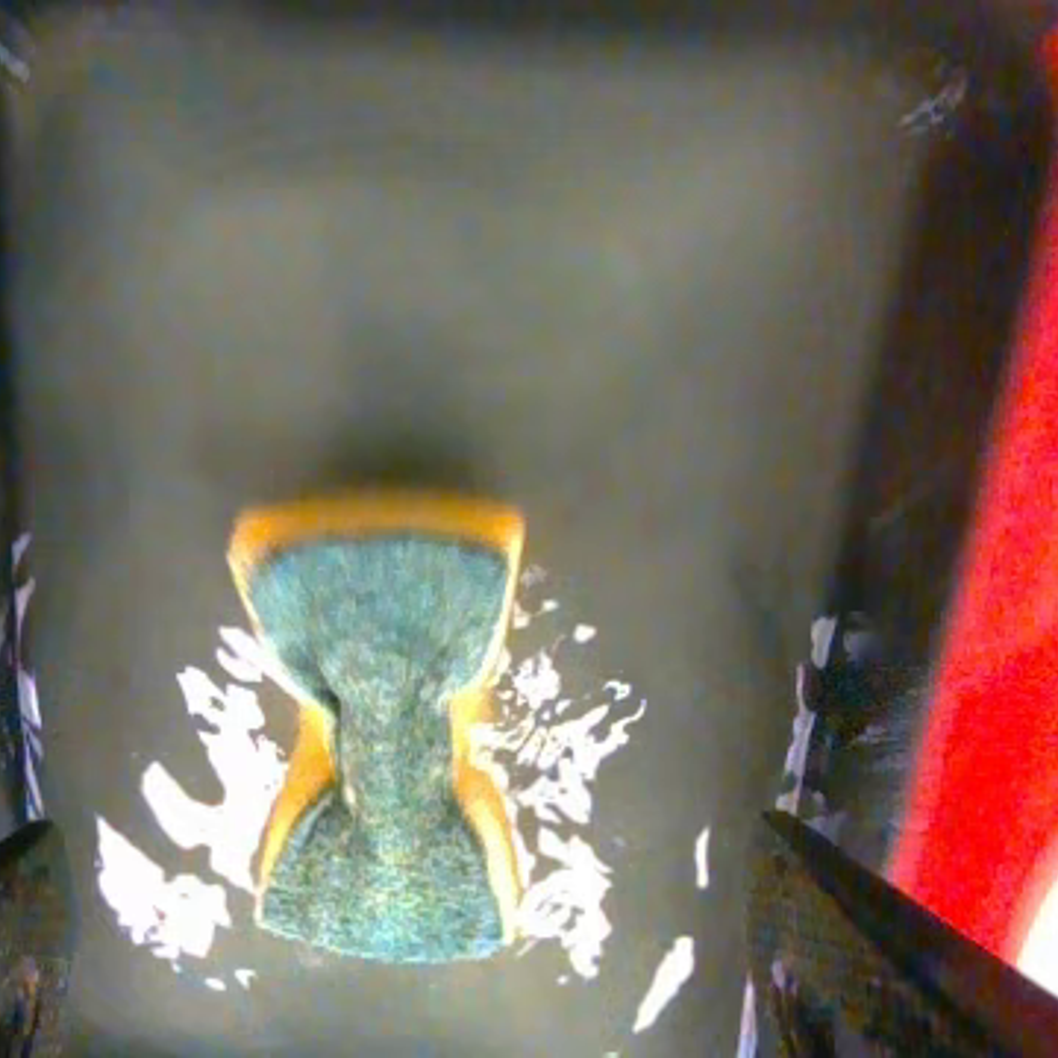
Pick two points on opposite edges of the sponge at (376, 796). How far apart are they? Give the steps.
True size ≈ 9.7 cm
Edges: (376, 495), (376, 959)
Apparent size = 959 − 495 = 464 px
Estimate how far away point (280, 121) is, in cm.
18.4
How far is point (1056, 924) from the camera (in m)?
0.211
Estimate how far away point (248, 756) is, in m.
0.221
